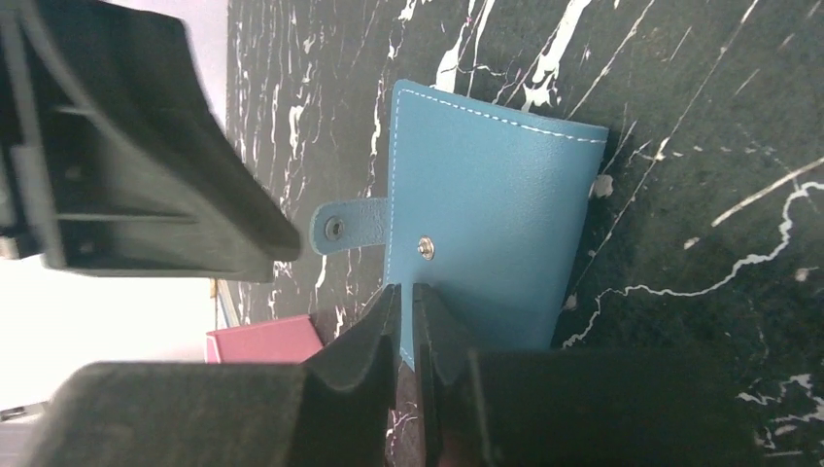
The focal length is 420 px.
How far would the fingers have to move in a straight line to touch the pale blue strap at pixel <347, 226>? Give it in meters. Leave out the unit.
0.031
